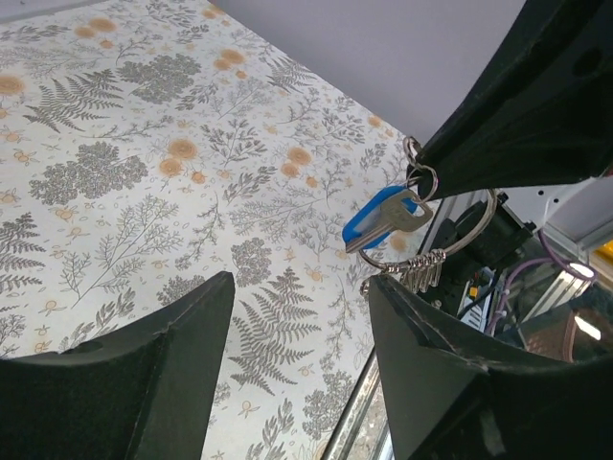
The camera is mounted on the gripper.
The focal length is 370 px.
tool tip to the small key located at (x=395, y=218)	6.5 centimetres.
